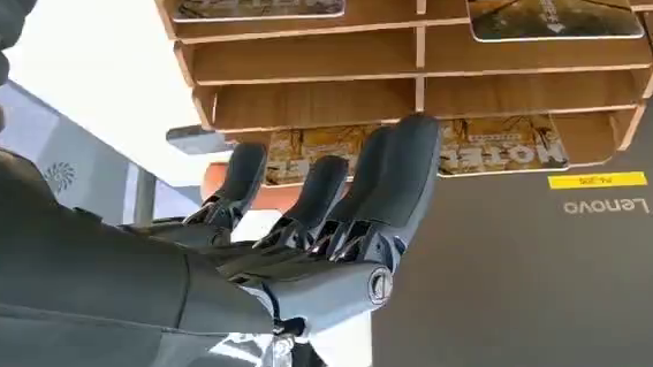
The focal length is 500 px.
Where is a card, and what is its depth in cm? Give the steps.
Location: (532, 2)
Edge pixels: (468, 4), (628, 1)
Span in the image = √((628 − 468)² + (4 − 1)²) = 160 px
Actual span ≈ 5.3 cm
Depth = focal length × actual span ÷ span in the image = 500 × 5.3 ÷ 160 = 16.6 cm
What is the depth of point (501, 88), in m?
0.231
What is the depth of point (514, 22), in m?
0.160
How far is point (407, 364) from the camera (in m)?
0.318
